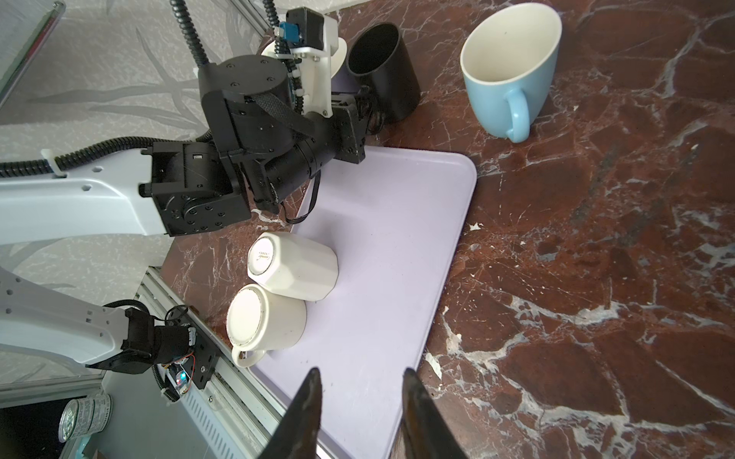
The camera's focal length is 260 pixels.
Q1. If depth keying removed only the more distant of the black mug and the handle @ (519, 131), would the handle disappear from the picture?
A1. no

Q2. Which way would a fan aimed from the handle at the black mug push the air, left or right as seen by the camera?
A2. left

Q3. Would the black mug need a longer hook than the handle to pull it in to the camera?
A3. yes

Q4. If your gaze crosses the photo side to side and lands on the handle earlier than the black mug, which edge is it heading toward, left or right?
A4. left

